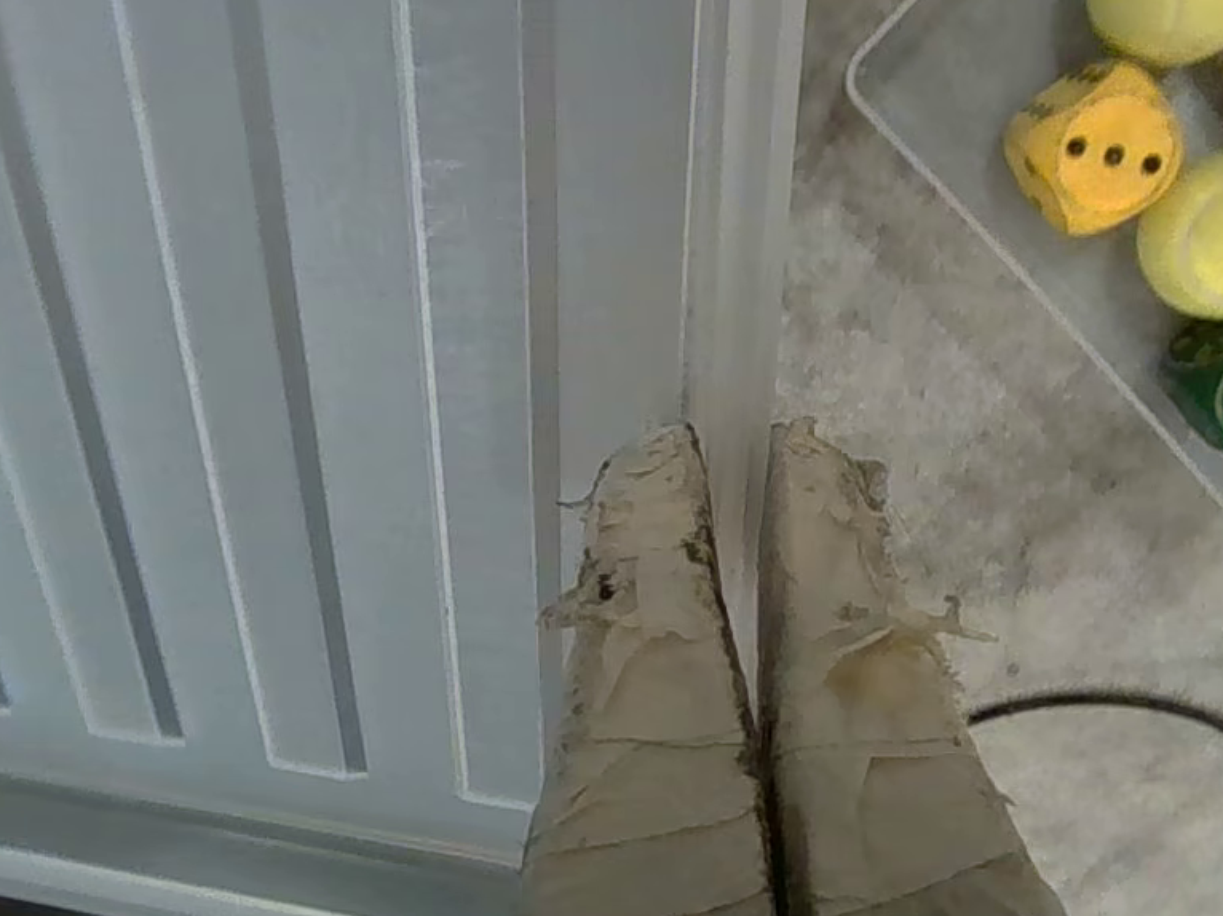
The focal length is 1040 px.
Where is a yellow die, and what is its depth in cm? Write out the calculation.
Location: (1094, 139)
Edge pixels: (1057, 83), (1135, 213)
Apparent size = √((1135 - 1057)² + (213 - 83)²) = 152 px
Real size ≈ 5.9 cm
Distance = focal length · real size / apparent size = 1040 · 5.9 / 152 = 40.4 cm
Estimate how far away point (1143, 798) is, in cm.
57.7
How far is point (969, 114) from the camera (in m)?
0.430
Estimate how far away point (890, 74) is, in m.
0.424
